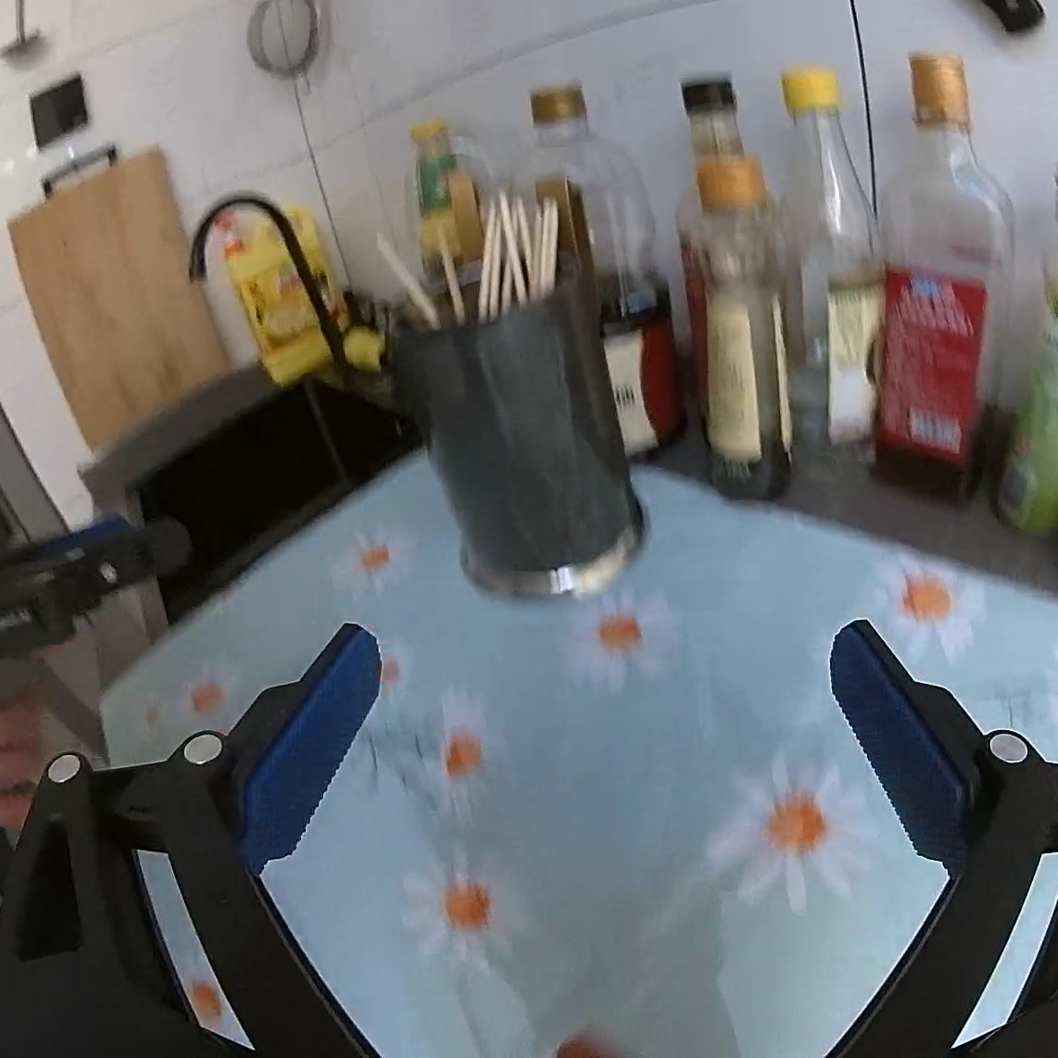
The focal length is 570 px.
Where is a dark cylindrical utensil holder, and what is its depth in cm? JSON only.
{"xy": [514, 408], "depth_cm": 25.2}
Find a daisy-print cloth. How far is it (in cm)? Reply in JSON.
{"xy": [617, 812], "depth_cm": 20.2}
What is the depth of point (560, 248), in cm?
31.5
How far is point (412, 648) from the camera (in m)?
0.29
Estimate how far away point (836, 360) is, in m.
0.30
